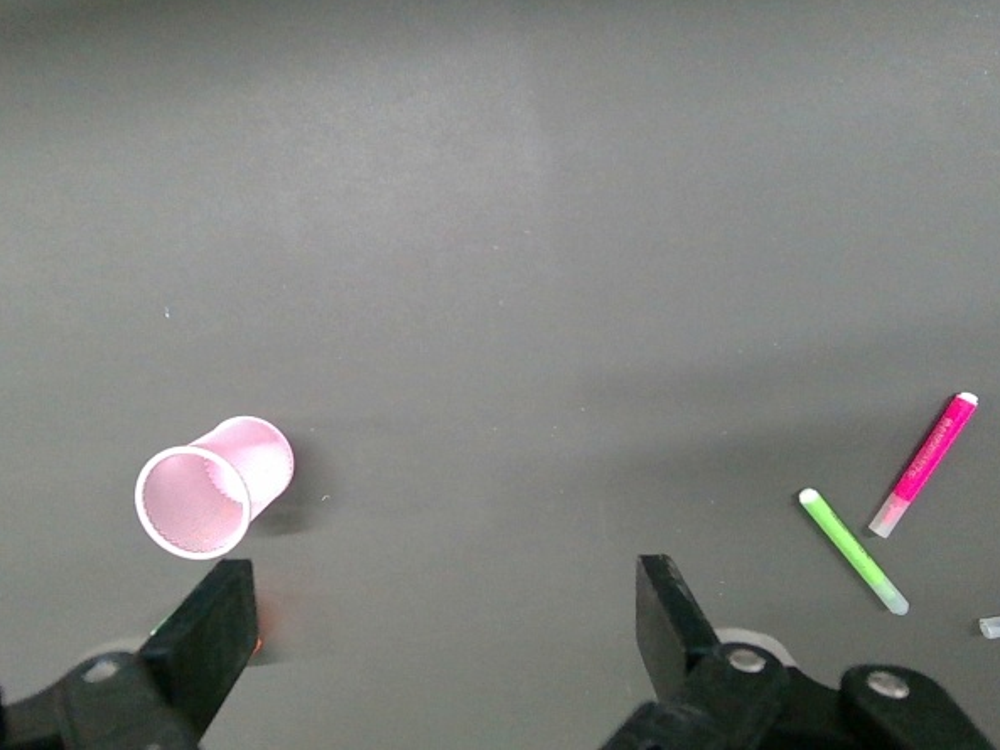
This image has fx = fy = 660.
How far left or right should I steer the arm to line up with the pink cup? left by 223 millimeters
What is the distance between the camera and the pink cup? 527 millimeters
